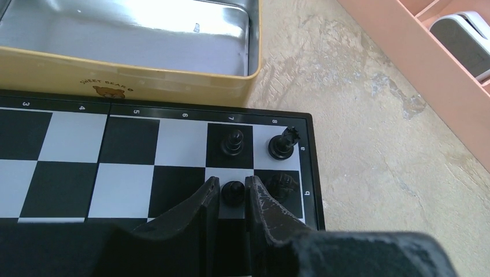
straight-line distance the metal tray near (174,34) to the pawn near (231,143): 11.5 centimetres.
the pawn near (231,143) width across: 1.4 centimetres.
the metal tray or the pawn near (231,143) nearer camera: The pawn.
